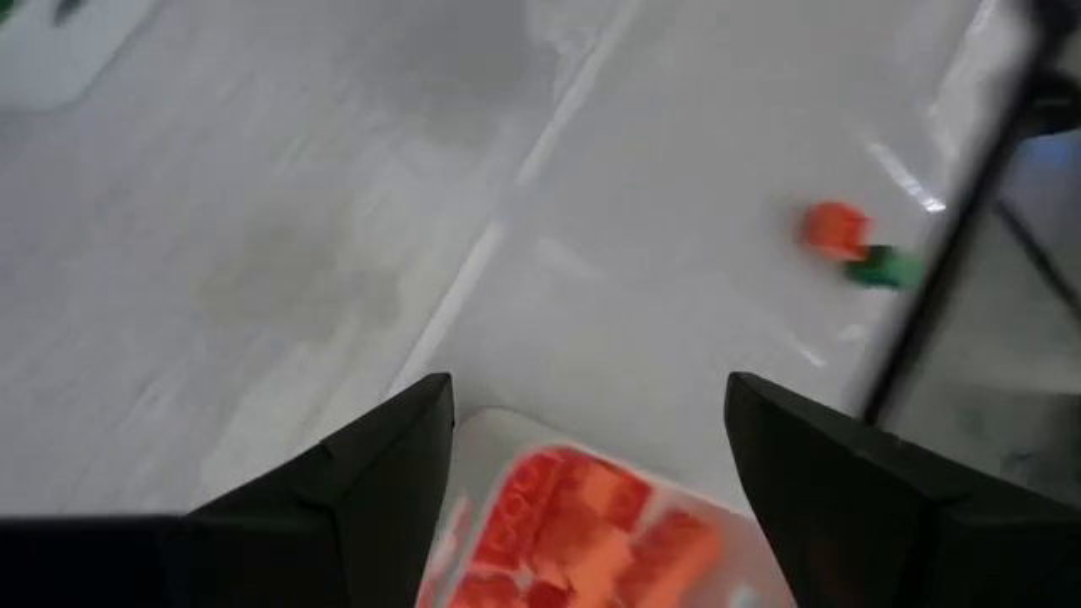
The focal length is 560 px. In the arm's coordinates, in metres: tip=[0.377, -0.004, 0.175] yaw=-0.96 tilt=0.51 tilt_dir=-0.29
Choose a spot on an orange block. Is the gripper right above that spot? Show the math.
Orange block: pixel (835, 222)
Spot straight below the gripper: (409, 325)
Gap right in the picture ≈ 0.286 m
Gap up in the picture ≈ 0.063 m
Picture right, in the arm's axes = (cos(yaw), sin(yaw)) = (cos(-0.96), sin(-0.96)) = (0.574, -0.819)
Picture up, in the arm's axes = (-sin(yaw), cos(yaw)) = (0.819, 0.574)
Move = gap right · picture right + gap up · picture up = 0.286 · (0.574, -0.819) + 0.063 · (0.819, 0.574) = (0.216, -0.198) m
Goal = tip + move = (0.377, -0.004) + (0.216, -0.198) = (0.593, -0.202) m
Length of the move = √(0.216² + (-0.198)²) = 0.293 m
Lined up (within 0.02 m)? 0.293 ≥ 0.02, so no
